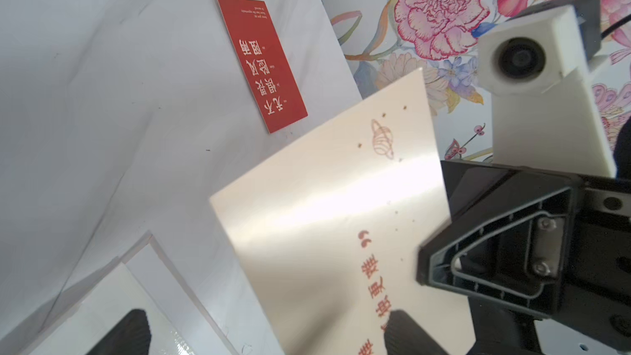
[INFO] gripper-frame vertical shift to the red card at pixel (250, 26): 8 centimeters up.
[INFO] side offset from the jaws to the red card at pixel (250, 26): 3 centimeters to the left.
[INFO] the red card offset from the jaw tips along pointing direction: 29 centimeters.
